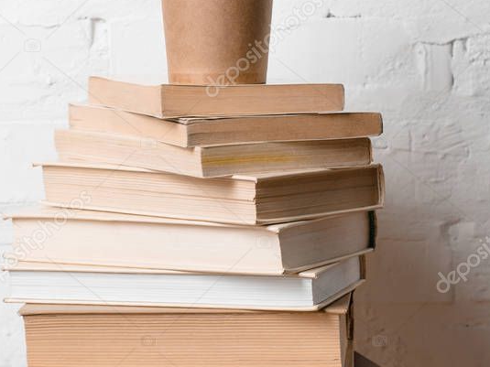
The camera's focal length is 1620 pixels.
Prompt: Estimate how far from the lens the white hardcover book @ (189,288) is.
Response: around 38.7 inches

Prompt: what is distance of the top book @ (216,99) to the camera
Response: around 38.7 inches

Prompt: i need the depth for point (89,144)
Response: around 40.4 inches

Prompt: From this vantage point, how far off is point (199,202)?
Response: around 38.4 inches

